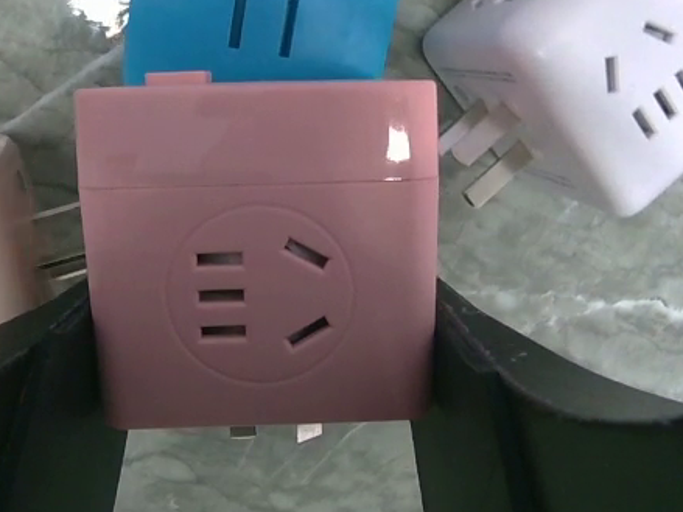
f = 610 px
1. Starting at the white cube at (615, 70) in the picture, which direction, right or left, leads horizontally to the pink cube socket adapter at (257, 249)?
Left.
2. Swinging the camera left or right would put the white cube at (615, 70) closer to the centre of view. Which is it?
Right.
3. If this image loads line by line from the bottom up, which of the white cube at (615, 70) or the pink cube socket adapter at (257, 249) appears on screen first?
The pink cube socket adapter.
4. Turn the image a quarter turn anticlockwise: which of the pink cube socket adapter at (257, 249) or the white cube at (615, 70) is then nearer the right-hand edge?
The pink cube socket adapter.
